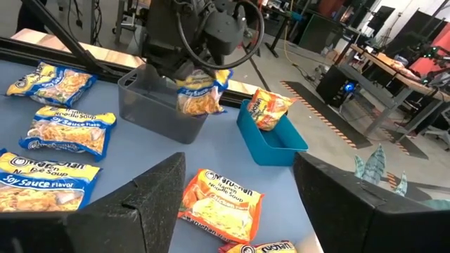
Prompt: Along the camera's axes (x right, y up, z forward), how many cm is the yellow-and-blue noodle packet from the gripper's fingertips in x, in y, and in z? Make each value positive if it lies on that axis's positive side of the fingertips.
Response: [-5.6, 8.1, 33.4]

